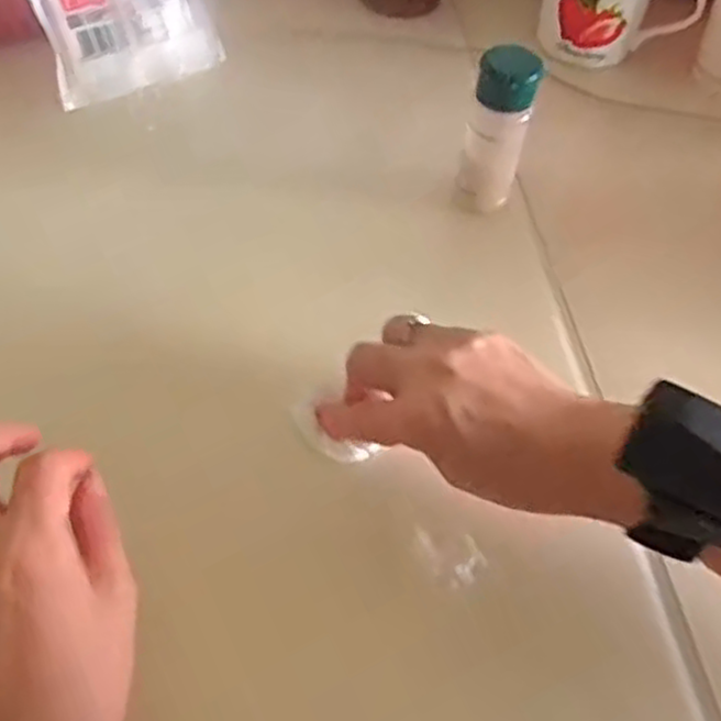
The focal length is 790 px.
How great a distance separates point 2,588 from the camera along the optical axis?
0.25 metres

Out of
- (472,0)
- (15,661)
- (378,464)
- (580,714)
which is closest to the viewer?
(15,661)

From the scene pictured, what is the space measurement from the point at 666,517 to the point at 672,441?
0.04m

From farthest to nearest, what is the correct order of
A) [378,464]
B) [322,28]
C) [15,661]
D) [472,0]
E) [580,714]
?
[472,0] → [322,28] → [378,464] → [580,714] → [15,661]

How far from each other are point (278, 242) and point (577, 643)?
32.6 centimetres

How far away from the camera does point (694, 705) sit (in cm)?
34.0

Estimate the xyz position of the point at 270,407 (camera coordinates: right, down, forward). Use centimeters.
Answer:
(-6.4, 3.3, 56.4)

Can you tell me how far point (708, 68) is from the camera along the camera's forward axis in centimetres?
61.4

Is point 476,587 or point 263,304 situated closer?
point 476,587

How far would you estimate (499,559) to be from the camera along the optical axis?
1.197 feet

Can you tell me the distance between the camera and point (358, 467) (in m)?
0.39

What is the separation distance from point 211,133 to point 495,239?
0.698 ft

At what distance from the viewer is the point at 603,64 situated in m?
0.64

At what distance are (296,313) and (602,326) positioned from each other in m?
0.23

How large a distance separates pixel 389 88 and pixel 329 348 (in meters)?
0.20

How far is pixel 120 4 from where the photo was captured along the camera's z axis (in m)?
0.53

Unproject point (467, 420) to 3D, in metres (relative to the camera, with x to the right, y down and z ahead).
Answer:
(0.043, 0.024, 0.330)

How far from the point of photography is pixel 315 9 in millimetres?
639

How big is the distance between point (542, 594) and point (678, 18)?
46.4 cm

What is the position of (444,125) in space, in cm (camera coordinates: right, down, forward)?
(5.9, -16.5, 54.9)

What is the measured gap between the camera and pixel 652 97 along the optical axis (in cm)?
63.9

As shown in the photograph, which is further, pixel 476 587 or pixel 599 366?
pixel 599 366

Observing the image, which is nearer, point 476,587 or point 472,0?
point 476,587
